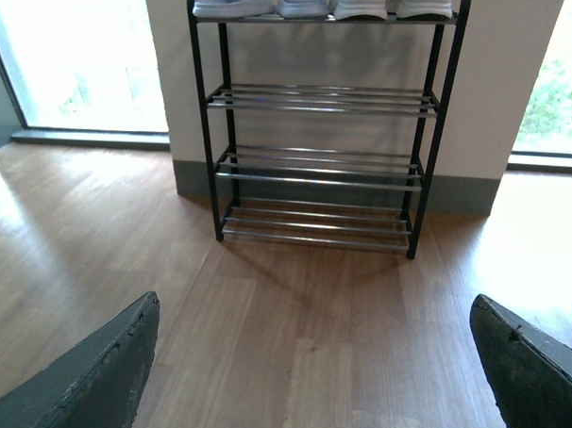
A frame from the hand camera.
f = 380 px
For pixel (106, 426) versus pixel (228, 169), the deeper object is pixel (228, 169).
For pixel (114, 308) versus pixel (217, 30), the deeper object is pixel (217, 30).
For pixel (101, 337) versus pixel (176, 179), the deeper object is pixel (176, 179).
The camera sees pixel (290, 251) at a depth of 0.94 m.
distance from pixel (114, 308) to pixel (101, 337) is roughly 0.80 m
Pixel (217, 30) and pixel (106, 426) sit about 0.98 m from each other.
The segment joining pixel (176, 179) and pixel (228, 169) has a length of 0.20 m.
